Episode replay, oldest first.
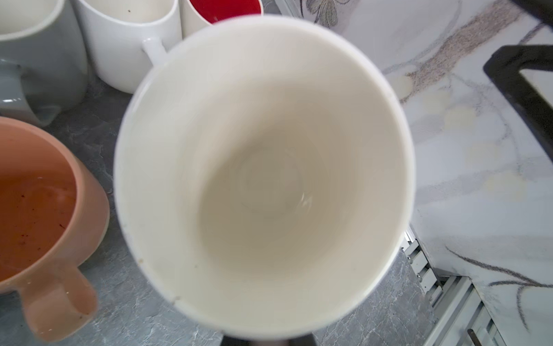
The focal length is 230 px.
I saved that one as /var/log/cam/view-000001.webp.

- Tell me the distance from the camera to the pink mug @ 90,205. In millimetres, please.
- Roughly 144 mm.
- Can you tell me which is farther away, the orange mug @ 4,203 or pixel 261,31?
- the orange mug @ 4,203
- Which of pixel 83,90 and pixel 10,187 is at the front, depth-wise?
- Pixel 10,187, by the look of it.
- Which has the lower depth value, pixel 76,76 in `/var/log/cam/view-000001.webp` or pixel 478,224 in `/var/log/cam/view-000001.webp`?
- Pixel 76,76 in `/var/log/cam/view-000001.webp` is nearer the lens.
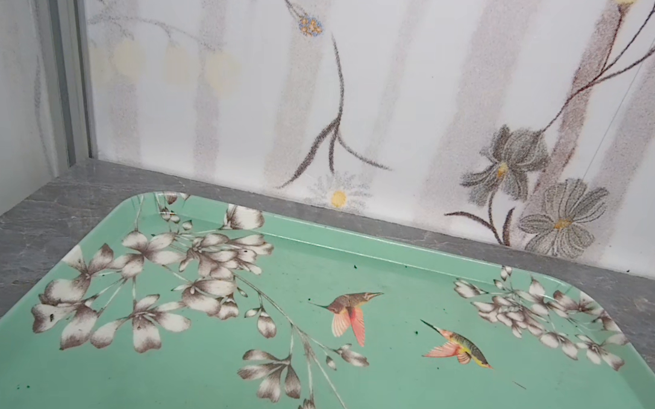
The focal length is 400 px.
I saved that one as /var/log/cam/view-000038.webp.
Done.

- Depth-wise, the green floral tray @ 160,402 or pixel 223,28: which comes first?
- The green floral tray @ 160,402.
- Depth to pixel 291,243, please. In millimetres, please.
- Its depth is about 378 mm.
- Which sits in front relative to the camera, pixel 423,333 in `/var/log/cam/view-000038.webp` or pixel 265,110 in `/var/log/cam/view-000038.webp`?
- It looks like pixel 423,333 in `/var/log/cam/view-000038.webp` is nearer.
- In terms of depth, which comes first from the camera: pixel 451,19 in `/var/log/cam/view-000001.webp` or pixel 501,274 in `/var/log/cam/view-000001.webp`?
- Pretty sure it's pixel 451,19 in `/var/log/cam/view-000001.webp`.
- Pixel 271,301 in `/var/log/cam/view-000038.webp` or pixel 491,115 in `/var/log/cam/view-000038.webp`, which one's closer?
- Pixel 271,301 in `/var/log/cam/view-000038.webp` is in front.
